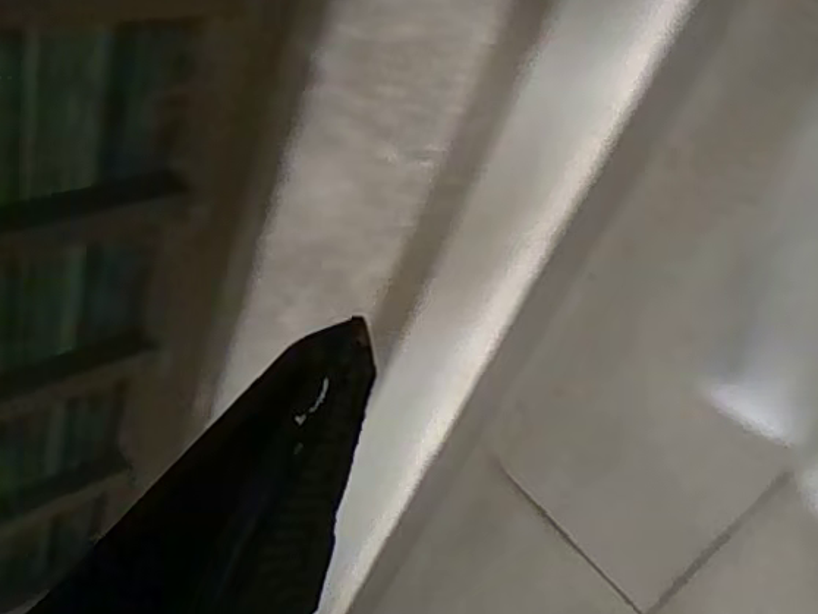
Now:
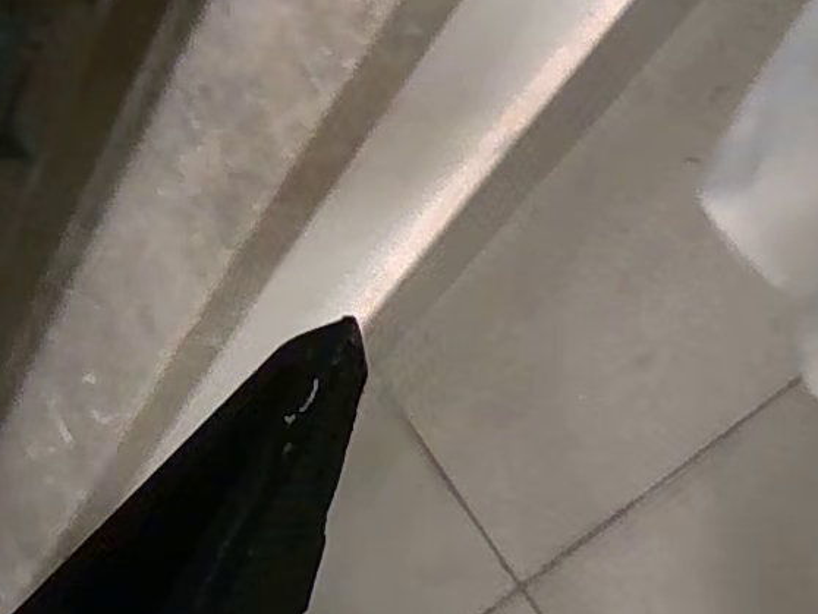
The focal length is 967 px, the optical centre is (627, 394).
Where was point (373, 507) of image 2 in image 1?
[499, 563]
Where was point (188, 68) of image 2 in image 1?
[276, 239]
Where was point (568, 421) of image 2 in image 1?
[659, 461]
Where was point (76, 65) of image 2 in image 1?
[187, 259]
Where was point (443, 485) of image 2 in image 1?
[558, 535]
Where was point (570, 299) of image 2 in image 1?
[641, 352]
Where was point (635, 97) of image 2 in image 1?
[665, 164]
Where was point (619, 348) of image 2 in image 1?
[693, 388]
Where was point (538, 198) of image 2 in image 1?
[595, 268]
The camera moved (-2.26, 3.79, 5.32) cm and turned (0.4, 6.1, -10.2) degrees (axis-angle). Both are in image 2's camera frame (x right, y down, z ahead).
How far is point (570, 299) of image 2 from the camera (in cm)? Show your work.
Same point in image 1: (641, 352)
Lens distortion: small
With the camera's turn undone = (641, 352) rotated by (-0.4, -6.1, 10.2) degrees = (545, 353)
Shift in y = 353 - 299 = 54 px
Pixels from centre = 353 - 394 = -41 px
Depth = (focal length * move down - pixels from centre * move ahead) / shift = (967 * 3.79 - (-41) * 5.32) / 54 = (3664.93 - (-218.12)) / 54 = 3883.05 / 54 = 71.9 cm
